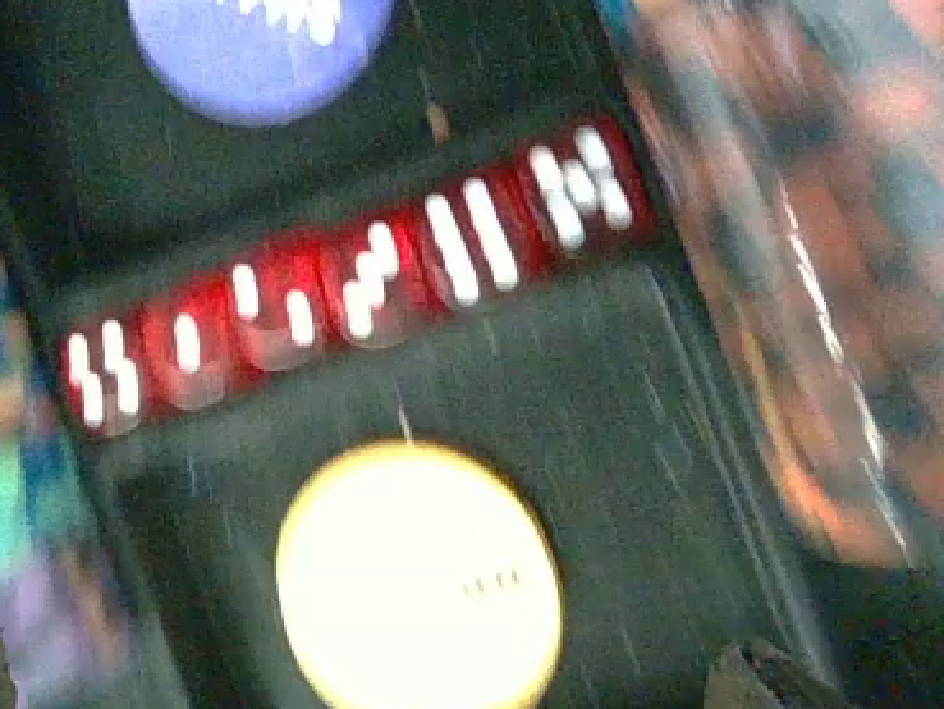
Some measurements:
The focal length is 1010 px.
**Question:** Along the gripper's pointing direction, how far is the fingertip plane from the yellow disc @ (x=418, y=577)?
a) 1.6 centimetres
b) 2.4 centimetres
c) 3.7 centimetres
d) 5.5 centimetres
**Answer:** d)

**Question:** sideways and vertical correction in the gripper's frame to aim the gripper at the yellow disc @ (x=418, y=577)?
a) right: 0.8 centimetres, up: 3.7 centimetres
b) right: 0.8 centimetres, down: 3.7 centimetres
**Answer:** b)

